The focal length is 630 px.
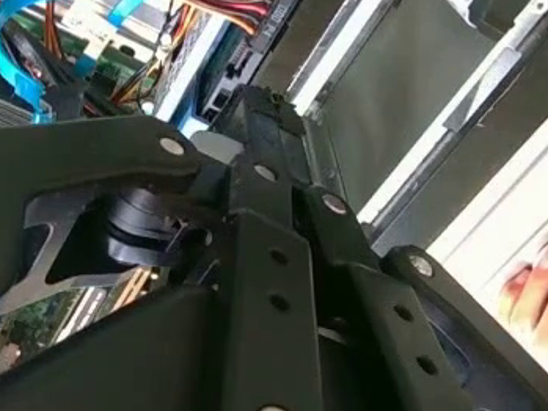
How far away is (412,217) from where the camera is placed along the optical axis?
0.221 metres

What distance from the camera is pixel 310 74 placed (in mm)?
208

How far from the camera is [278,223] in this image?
0.361 feet

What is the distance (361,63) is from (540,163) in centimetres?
15.9

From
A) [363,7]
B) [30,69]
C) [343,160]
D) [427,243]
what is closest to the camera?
[363,7]

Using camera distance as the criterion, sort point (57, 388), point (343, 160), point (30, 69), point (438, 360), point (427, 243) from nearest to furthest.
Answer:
point (57, 388) < point (438, 360) < point (427, 243) < point (30, 69) < point (343, 160)

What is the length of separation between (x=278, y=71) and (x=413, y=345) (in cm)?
13.6

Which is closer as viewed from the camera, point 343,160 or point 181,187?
point 181,187

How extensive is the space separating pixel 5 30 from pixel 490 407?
0.842 feet

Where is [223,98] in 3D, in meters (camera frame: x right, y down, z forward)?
(-0.018, -0.037, 0.214)

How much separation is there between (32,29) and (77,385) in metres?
0.310

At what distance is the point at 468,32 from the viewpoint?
248 millimetres

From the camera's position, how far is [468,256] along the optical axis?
0.470 metres

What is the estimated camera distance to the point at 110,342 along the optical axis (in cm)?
7.1

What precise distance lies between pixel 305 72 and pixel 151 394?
0.158m

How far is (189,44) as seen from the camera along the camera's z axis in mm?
227

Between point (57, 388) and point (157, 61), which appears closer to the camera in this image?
point (57, 388)

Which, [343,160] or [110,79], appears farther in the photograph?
[110,79]

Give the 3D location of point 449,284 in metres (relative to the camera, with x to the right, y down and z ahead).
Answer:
(0.032, 0.014, 0.120)

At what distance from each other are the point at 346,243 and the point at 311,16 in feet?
0.342

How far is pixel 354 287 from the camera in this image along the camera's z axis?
101 millimetres

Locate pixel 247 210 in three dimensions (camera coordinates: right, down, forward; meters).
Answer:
(-0.005, 0.001, 0.106)

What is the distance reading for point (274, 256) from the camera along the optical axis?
0.309 ft
